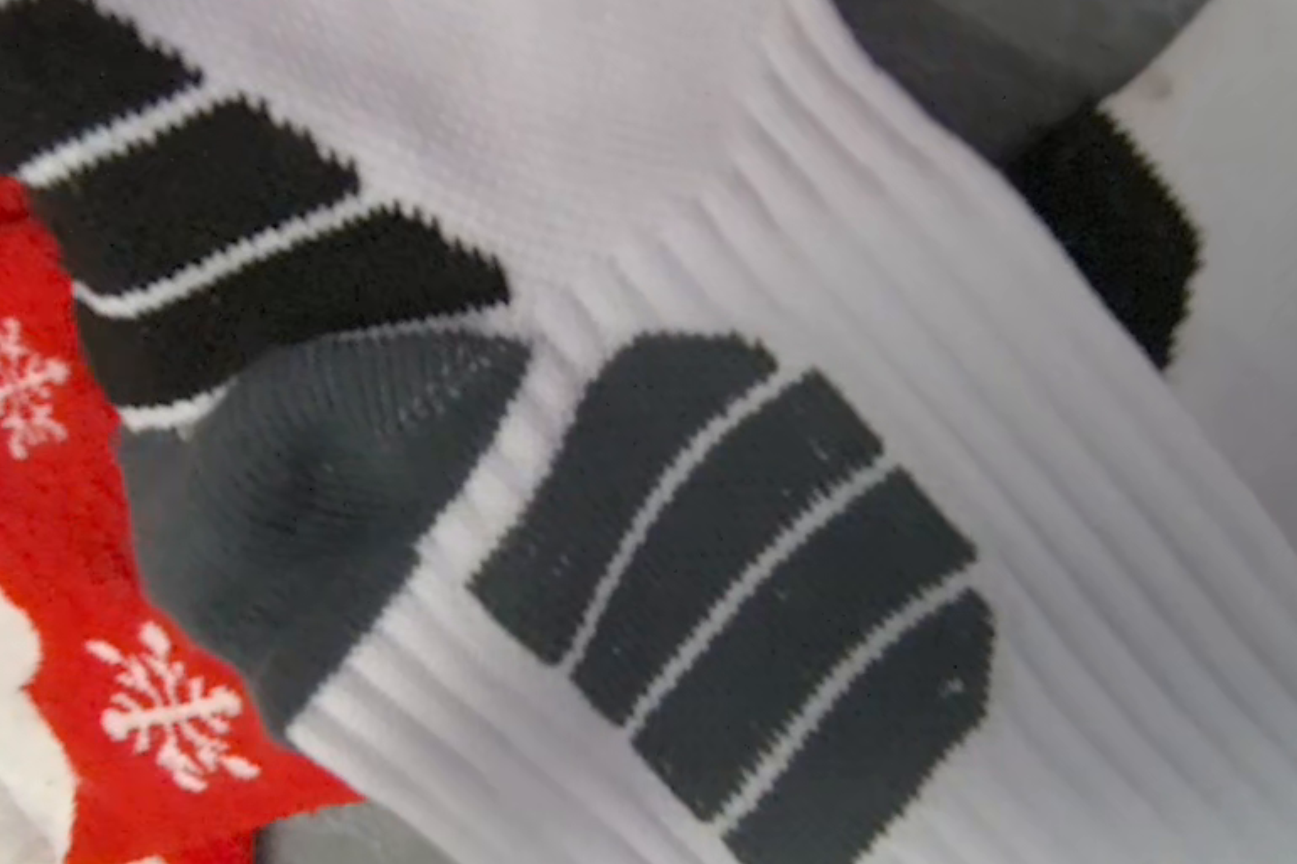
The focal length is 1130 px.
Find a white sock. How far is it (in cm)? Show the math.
Pixel: (539, 266)
Edges: (317, 755), (1028, 216)
Size in the image = √((1028 - 317)² + (755 - 216)²) = 892 px
True size ≈ 9.0 cm
Depth = focal length × true size / size in the image = 1130 × 9.0 / 892 = 11.4 cm
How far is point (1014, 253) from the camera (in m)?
0.119
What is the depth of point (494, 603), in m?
0.114
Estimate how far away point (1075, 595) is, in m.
0.124
